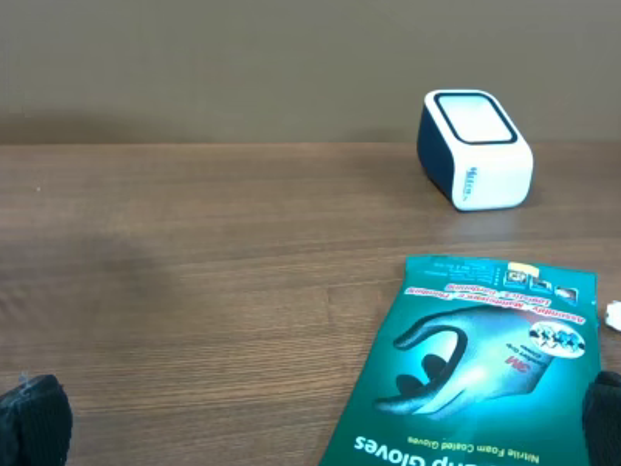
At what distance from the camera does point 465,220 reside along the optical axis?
488mm

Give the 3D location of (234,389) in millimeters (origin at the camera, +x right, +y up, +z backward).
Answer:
(-46, -95, -309)

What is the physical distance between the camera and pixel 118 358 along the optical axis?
32.6cm

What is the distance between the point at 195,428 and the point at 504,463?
0.16m

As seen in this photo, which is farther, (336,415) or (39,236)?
(39,236)

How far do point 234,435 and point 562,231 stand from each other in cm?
36.8

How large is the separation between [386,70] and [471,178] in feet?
0.63

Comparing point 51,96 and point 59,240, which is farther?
point 51,96

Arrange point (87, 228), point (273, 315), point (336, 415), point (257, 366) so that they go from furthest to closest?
point (87, 228)
point (273, 315)
point (257, 366)
point (336, 415)

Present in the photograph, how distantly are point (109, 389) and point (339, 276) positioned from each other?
185 millimetres

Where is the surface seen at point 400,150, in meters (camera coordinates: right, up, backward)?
(0.112, 0.102, -0.620)

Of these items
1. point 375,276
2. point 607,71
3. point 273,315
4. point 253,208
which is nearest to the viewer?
point 273,315

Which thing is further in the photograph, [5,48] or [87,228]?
[5,48]

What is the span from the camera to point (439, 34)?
0.58 m

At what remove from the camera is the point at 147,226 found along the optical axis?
455mm

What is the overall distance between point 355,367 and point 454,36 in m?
0.43

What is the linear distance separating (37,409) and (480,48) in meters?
0.62

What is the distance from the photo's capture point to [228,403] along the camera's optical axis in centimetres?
30.0

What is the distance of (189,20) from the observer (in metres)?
0.54

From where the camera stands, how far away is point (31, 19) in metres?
0.52

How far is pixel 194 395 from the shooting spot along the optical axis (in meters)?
0.30

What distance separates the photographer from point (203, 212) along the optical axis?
48.0 cm

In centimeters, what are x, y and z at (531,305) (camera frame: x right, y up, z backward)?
(14.8, -4.9, -33.1)
